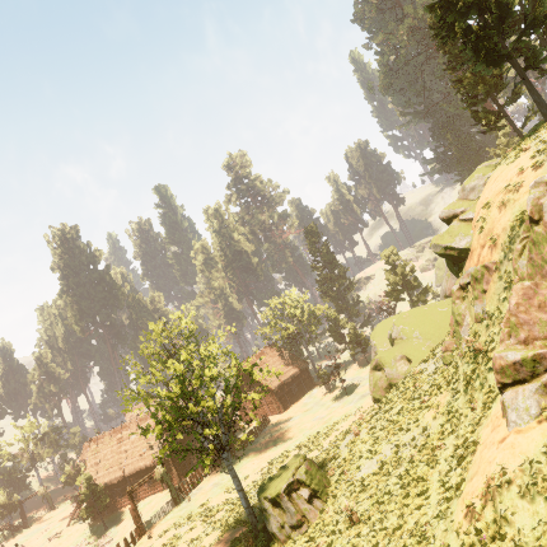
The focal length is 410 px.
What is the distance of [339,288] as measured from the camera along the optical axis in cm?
7563

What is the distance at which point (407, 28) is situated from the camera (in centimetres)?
6017

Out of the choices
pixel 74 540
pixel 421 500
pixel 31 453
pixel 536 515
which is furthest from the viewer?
pixel 31 453

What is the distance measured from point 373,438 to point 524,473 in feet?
38.9

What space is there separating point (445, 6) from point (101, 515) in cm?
5552

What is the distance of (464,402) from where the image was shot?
1692 cm

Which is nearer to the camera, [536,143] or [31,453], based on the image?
[536,143]

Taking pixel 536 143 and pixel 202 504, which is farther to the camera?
pixel 202 504

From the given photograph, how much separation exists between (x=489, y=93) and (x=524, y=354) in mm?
30913

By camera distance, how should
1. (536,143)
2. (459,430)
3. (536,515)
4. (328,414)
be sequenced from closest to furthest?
1. (536,515)
2. (459,430)
3. (536,143)
4. (328,414)

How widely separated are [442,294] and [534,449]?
33.7m

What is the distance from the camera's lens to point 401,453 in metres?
18.8

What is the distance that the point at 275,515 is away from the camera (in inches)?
796

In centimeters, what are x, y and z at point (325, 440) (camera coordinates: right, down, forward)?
(413, 1305, 3381)

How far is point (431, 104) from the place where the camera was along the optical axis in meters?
72.1

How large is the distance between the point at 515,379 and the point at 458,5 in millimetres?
18457

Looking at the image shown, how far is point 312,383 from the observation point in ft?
200

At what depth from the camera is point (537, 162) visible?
1672 centimetres

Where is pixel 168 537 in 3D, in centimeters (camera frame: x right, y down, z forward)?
(-763, 1902, 3191)

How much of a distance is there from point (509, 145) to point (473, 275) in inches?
1795

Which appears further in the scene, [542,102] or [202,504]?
[202,504]

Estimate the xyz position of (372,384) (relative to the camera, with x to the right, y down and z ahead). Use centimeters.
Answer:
(755, 828, 3196)

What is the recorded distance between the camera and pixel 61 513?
6065cm
